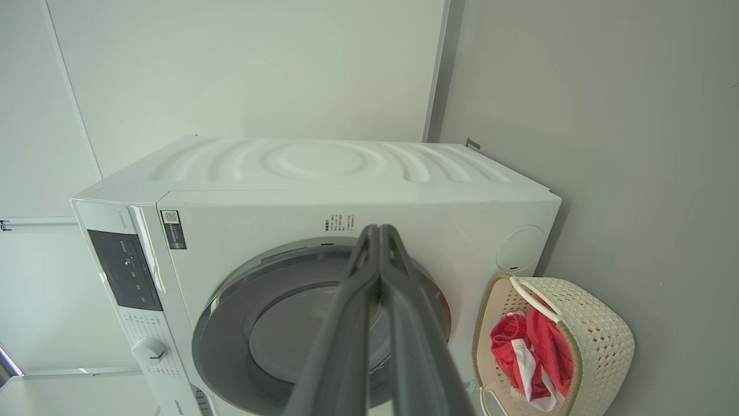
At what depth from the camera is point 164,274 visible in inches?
14.62

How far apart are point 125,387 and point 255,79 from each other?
119.4cm

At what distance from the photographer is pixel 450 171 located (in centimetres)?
48.0

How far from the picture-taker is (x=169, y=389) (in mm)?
477

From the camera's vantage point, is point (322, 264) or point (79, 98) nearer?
point (322, 264)

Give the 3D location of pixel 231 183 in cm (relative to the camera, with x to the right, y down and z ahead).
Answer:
(-18.7, -3.1, 39.3)

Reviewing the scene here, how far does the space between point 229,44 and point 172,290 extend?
611 millimetres

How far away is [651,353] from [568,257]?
0.16m

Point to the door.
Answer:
(277, 341)

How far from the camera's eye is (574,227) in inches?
16.94

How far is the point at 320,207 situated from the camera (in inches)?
14.35

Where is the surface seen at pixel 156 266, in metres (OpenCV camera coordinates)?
(-0.273, 0.079, 0.364)

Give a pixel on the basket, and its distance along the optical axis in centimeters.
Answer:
[601,341], 32.3 centimeters

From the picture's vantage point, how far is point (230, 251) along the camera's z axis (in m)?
0.37

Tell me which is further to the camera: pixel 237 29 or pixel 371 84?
pixel 371 84

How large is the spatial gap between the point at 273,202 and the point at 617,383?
482 millimetres

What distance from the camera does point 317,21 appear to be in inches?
28.42

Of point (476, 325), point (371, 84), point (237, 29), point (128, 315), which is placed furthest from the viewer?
point (371, 84)

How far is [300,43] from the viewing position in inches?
28.81
